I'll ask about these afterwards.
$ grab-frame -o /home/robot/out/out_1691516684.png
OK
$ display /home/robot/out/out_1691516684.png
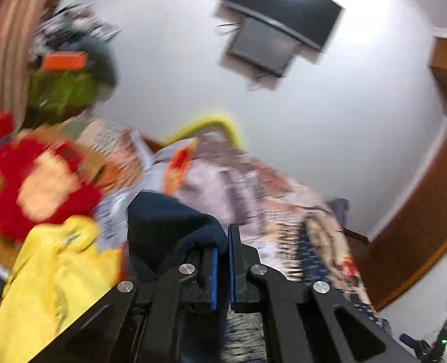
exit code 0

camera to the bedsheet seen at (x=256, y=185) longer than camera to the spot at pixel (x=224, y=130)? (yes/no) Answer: no
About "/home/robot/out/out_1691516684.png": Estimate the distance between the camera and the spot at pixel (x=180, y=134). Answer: roughly 142.2 cm
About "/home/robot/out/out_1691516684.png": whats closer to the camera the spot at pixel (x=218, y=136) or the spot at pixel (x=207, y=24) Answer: the spot at pixel (x=207, y=24)
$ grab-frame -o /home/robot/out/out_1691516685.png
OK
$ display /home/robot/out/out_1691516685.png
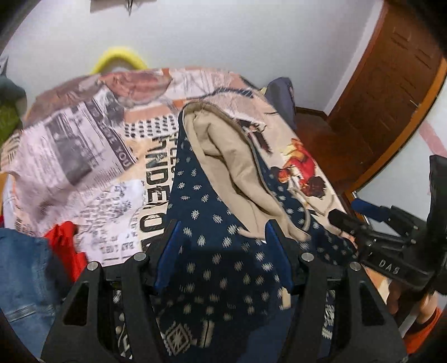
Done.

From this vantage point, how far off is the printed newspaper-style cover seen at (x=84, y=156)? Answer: roughly 24.1 cm
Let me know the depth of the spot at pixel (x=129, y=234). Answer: roughly 19.8 cm
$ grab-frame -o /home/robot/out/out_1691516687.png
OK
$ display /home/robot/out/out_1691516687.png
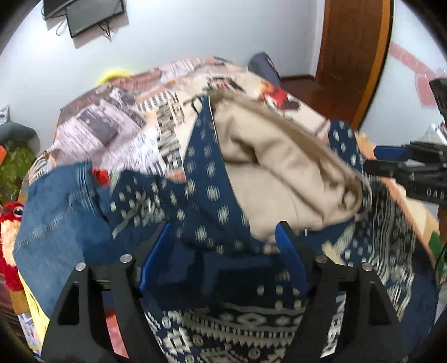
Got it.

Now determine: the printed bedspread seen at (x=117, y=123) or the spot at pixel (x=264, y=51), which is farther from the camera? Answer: the spot at pixel (x=264, y=51)
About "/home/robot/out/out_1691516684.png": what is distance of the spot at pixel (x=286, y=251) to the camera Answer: roughly 52.9 cm
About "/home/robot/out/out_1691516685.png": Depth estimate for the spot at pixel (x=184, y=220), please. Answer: roughly 20.0 cm
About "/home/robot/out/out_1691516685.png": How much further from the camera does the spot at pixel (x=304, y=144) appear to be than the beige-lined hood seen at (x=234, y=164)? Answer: roughly 103.9 cm
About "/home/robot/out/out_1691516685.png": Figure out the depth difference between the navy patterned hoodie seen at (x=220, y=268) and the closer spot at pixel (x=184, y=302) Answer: roughly 3.3 cm
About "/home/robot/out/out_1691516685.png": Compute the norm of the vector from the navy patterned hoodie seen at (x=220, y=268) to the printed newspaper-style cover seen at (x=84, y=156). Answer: roughly 30.5 cm
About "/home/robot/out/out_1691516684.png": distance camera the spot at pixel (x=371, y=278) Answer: roughly 142.8 cm
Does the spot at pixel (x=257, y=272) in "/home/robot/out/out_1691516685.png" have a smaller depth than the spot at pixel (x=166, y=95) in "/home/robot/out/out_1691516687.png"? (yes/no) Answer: yes
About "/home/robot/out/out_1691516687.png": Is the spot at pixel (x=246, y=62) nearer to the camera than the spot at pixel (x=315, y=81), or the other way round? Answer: the spot at pixel (x=246, y=62)
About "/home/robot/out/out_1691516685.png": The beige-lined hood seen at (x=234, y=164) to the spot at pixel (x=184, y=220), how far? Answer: roughly 12.2 cm
